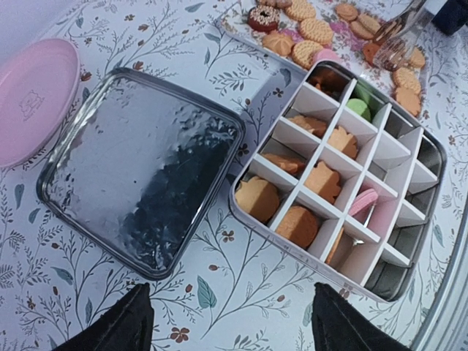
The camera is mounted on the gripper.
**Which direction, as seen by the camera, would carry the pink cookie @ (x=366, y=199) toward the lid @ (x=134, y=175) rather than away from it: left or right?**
Left.

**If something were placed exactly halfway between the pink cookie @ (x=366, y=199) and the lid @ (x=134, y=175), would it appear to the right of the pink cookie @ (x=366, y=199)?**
No.

